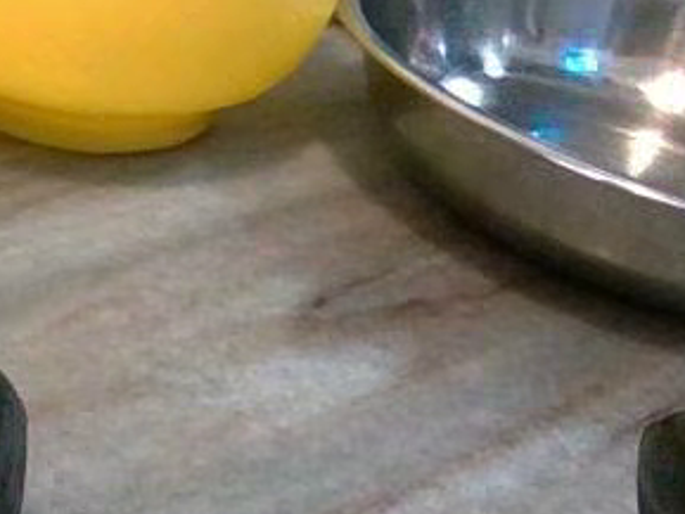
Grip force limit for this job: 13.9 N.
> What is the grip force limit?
13.9 N
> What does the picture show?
A yellow container and a shiny round metal dish sit on a streaky grey-brown surface, with dark gripper tips at the lower edges.
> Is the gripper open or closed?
The gripper is open.
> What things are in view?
Yellow container, metal dish, gripper tips, streaked surface
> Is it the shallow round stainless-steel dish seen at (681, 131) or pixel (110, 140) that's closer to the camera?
pixel (110, 140)
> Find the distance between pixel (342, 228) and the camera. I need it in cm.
18.9 cm
